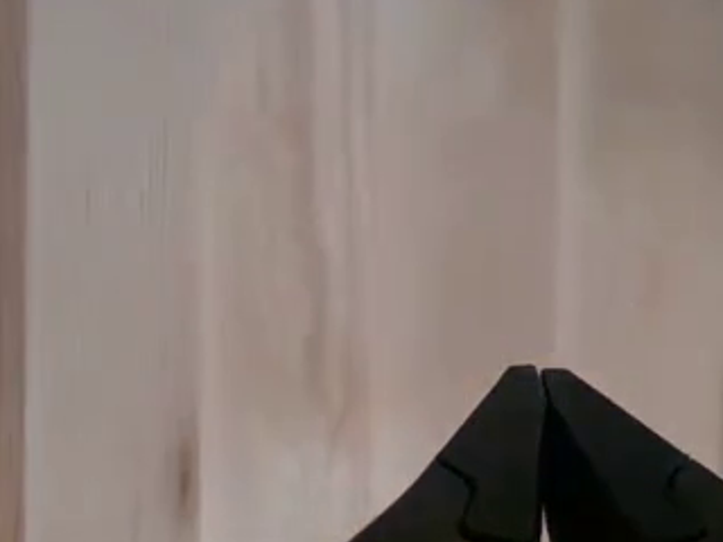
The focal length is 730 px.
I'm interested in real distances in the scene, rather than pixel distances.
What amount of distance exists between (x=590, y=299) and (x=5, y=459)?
0.153 meters

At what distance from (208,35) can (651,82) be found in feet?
0.369

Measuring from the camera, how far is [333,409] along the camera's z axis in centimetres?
18.9

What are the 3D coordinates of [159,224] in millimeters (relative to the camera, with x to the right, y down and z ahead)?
(-49, -12, 194)

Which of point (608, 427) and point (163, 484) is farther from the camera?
point (163, 484)

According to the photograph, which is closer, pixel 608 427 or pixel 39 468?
pixel 608 427

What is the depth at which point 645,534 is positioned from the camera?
2.26 inches

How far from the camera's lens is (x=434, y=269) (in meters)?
0.185

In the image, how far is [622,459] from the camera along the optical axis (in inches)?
2.82

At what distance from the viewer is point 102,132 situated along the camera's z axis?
196 millimetres

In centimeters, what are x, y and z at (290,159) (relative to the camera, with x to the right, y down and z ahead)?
(-1.7, -2.8, 19.0)

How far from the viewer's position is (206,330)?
0.193m

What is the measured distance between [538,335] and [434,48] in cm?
7.7

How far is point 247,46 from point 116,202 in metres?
0.051

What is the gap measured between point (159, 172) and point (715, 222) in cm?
14.1

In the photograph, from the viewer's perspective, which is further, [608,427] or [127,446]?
[127,446]

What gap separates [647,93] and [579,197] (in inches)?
1.25

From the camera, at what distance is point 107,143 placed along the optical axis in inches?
7.71

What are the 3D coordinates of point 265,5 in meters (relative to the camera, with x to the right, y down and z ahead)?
(-0.023, -0.067, 0.190)

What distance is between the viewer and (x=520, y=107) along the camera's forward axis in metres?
0.182

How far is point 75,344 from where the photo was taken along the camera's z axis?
197 mm
